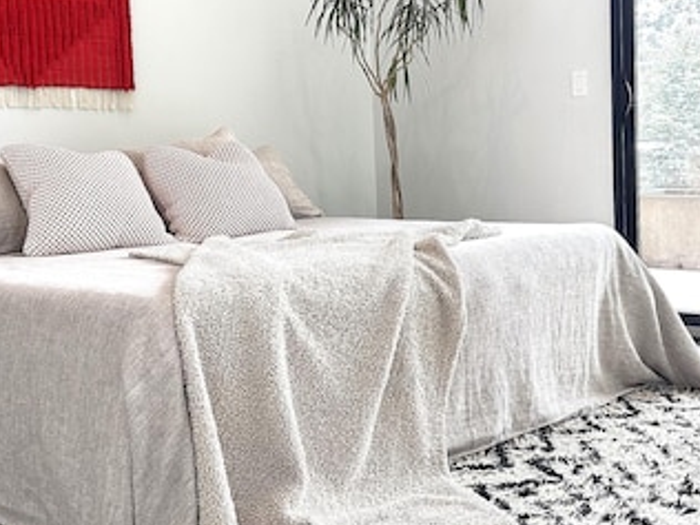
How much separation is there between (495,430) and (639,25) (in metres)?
2.27

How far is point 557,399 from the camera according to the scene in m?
3.03

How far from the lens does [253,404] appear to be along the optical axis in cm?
216

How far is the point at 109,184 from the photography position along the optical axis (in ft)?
11.4

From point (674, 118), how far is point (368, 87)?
1.66 meters

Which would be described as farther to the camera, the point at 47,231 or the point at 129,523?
the point at 47,231

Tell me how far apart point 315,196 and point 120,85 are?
117 cm

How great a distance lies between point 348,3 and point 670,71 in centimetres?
147

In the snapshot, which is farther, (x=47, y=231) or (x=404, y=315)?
(x=47, y=231)

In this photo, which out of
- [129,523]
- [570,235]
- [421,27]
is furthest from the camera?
[421,27]

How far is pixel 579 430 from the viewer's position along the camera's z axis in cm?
292

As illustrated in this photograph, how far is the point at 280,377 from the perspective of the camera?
2.19 metres

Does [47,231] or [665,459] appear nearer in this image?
[665,459]

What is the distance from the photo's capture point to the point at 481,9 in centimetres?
472

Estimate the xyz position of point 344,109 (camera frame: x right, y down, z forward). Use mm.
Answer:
(-26, -763, 5134)

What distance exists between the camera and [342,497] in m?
2.30

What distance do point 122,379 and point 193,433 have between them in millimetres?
177

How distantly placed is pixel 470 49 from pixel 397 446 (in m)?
2.81

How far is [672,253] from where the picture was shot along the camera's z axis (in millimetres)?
4316

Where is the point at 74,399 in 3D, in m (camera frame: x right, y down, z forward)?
(-0.56, 0.28, 2.21)

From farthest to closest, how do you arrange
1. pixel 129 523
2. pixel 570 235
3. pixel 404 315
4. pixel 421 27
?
1. pixel 421 27
2. pixel 570 235
3. pixel 404 315
4. pixel 129 523

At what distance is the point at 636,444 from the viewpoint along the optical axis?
2.76 meters

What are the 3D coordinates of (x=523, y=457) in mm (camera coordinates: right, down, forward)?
(457, 508, 2716)
